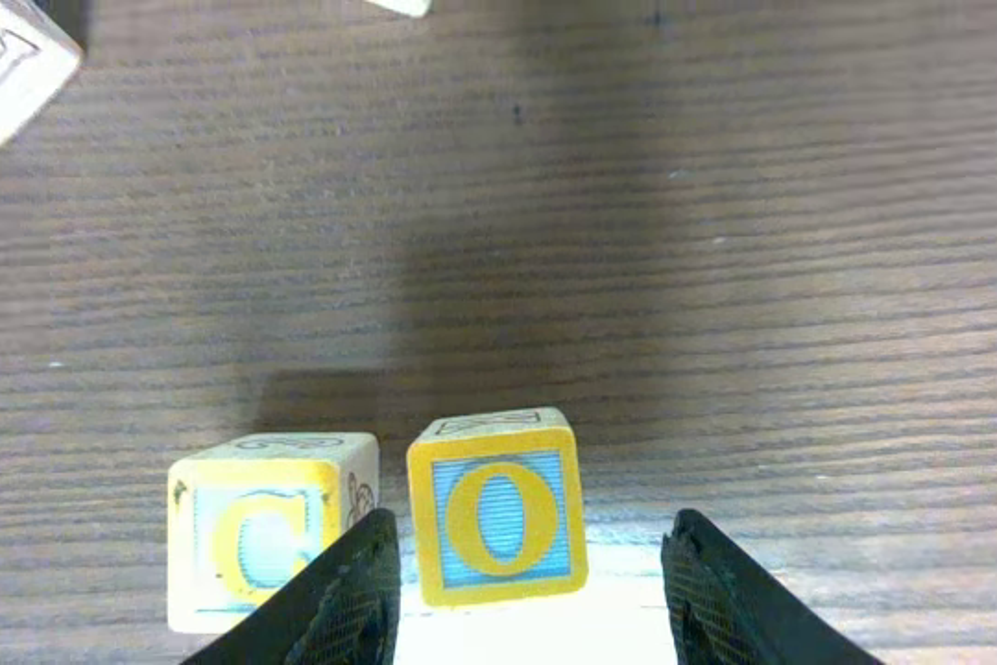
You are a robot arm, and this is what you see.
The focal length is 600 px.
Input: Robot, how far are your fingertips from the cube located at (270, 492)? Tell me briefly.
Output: About 4.4 cm from the cube located at (270, 492).
